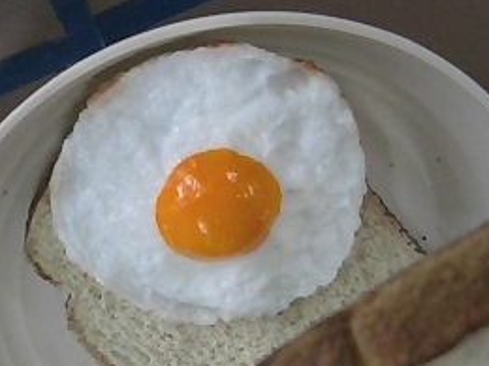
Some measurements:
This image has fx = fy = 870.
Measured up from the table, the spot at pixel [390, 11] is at 0mm.
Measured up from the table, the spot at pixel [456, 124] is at 16mm.
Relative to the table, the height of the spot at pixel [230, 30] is 24mm.
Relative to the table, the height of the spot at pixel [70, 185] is 24mm.
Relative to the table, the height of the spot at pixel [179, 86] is 24mm.
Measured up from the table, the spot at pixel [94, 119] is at 24mm.
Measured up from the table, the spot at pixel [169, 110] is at 25mm.
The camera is 255mm above the table.
